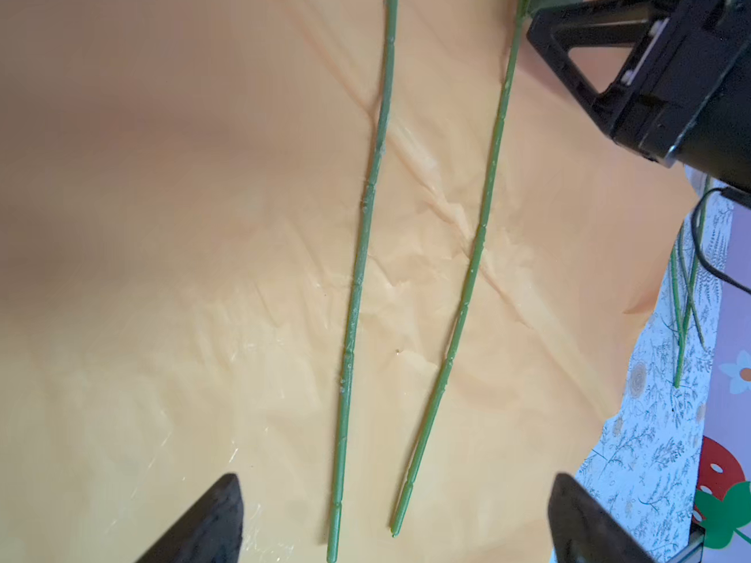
side shift to align with the paper at <120, 101> (inches): left by 4
EE-frame vertical error the paper at <120, 101> (inches): up by 3
the paper at <120, 101> along-axis offset from the fingertips (inches): 4
